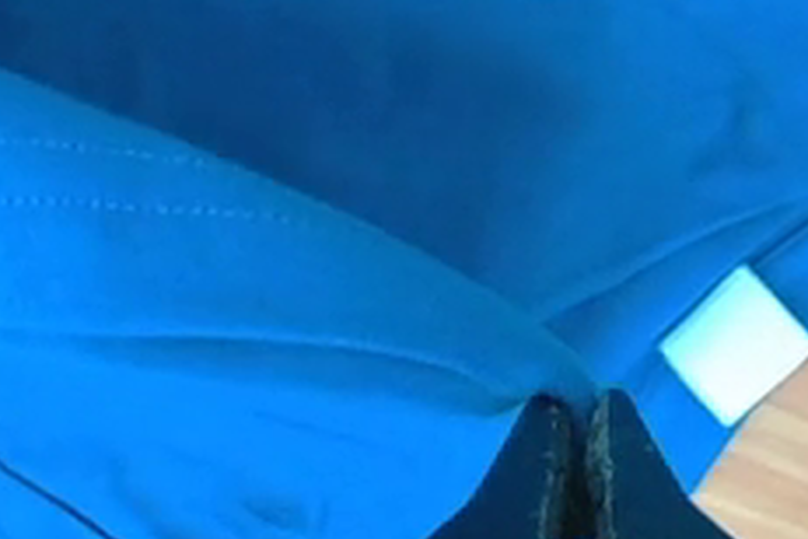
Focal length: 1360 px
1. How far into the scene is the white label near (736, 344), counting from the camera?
28.4 cm.
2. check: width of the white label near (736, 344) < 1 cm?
No.
